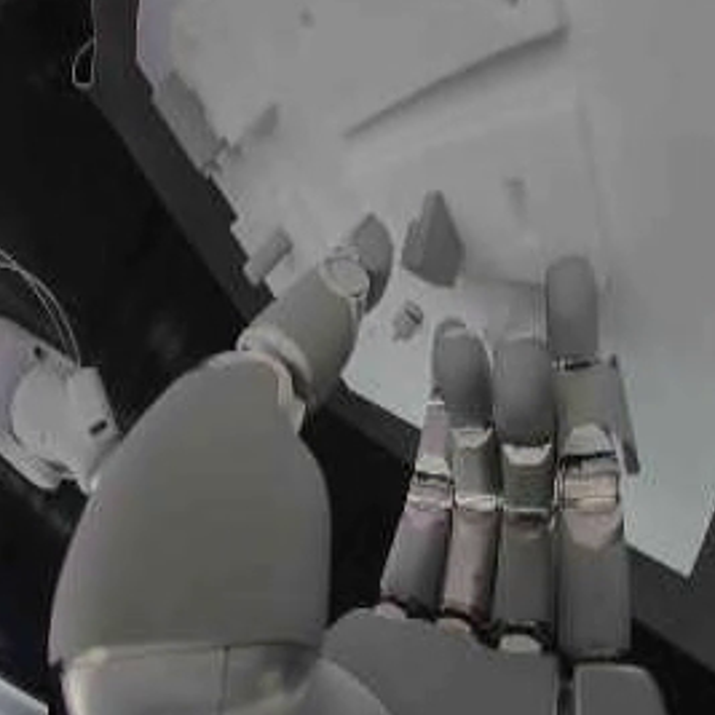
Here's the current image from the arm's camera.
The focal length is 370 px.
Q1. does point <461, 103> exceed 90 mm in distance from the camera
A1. Yes

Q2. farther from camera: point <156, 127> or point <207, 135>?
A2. Point <156, 127>

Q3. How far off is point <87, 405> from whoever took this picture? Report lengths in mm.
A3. 260 mm

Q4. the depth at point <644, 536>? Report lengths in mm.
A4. 165 mm

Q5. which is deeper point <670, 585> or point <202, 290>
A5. Point <202, 290>

